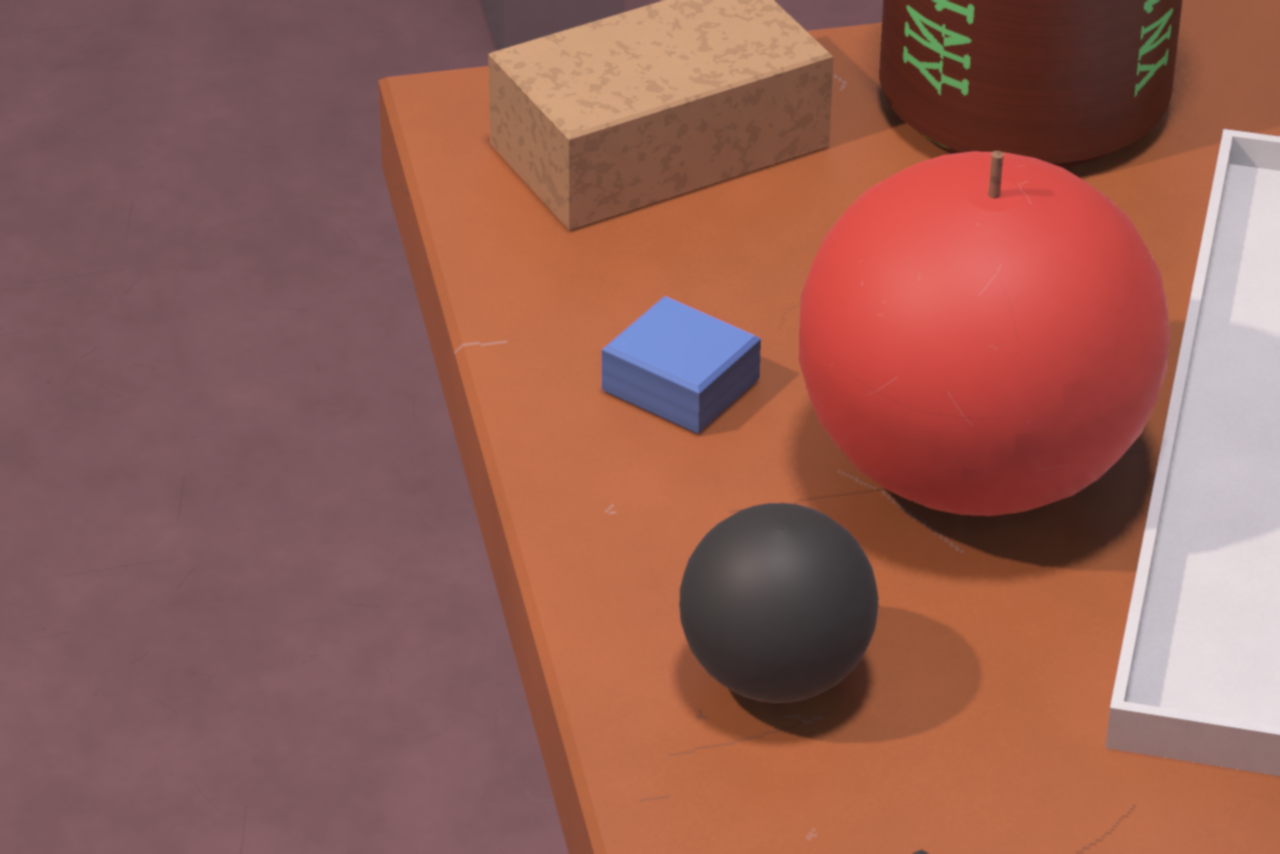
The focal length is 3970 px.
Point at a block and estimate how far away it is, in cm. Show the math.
Position in the image: (681, 364)
Opposite edges: (618, 335), (743, 392)
Span in pixels = sqrt((743 - 618)^2 + (392 - 335)^2) = 137 px
Actual span: about 3.0 cm
Distance from the camera = focal length * actual span / span in pixels = 3970 * 3.0 / 137 = 86.9 cm
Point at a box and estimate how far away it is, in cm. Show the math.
Position in the image: (658, 103)
Opposite edges: (497, 151), (827, 51)
Span in pixels = sqrt((827 - 497)^2 + (151 - 51)^2) = 345 px
Actual span: about 8.2 cm
Distance from the camera = focal length * actual span / span in pixels = 3970 * 8.2 / 345 = 94.4 cm
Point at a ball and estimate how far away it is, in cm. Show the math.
Position in the image: (778, 602)
Opposite edges: (679, 603), (878, 603)
Span in pixels = 878 - 679 = 199 px
Actual span: about 3.9 cm
Distance from the camera = focal length * actual span / span in pixels = 3970 * 3.9 / 199 = 77.8 cm
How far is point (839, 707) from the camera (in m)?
0.797
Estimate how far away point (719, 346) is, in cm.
86.6
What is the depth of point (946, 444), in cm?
80.5
